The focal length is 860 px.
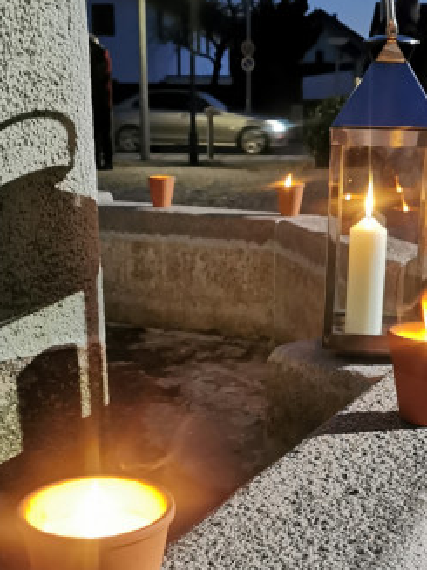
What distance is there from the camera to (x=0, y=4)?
2383 millimetres

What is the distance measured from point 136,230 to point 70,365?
229cm

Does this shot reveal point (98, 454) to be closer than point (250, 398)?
Yes

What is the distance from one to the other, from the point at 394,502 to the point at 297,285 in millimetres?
2951

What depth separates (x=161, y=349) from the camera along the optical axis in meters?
4.51

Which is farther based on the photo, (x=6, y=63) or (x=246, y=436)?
(x=246, y=436)

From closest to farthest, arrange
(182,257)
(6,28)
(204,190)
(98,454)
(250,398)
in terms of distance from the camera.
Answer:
(6,28) < (98,454) < (250,398) < (182,257) < (204,190)

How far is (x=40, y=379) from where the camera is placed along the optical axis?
106 inches

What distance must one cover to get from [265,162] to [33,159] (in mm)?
15917

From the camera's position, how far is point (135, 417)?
3.47 meters

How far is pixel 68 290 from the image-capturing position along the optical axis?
267 cm

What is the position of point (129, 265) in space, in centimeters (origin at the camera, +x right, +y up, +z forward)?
(-47, 10, 500)

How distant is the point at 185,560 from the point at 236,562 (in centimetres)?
7

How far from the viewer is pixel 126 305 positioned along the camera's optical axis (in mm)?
5093

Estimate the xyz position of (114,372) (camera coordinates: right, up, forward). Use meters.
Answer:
(-0.47, -0.42, 4.12)

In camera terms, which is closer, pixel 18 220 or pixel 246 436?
pixel 18 220

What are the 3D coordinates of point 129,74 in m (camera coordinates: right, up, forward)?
(-3.19, 8.09, 34.50)

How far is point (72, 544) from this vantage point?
86 cm

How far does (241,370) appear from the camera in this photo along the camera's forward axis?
161 inches

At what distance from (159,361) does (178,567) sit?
3.15 m

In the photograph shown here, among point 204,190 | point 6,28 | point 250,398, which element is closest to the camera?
point 6,28

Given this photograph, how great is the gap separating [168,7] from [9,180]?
1446 inches

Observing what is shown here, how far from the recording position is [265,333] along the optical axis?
15.2 ft
